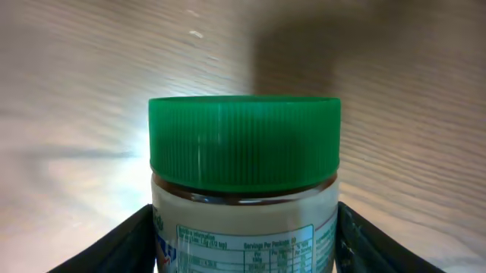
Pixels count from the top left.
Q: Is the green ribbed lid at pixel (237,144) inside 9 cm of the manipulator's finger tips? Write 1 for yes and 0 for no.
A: 1
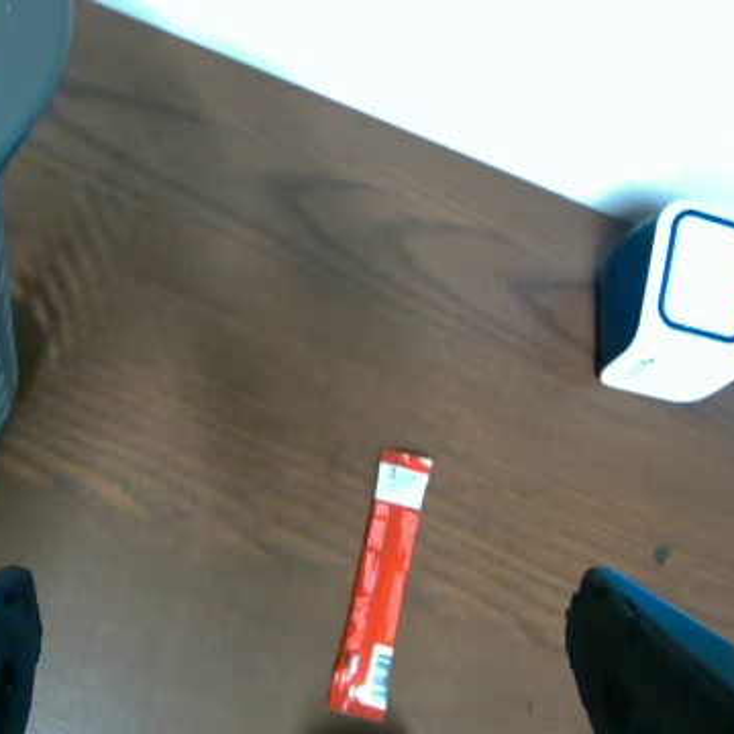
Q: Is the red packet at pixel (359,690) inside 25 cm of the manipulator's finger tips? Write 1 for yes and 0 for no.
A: 0
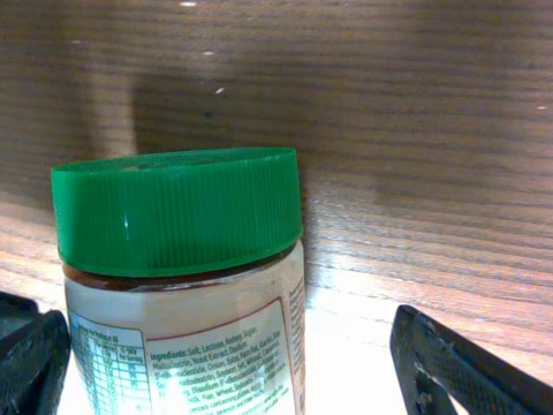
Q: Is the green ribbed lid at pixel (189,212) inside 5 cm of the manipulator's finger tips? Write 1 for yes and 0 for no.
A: 1
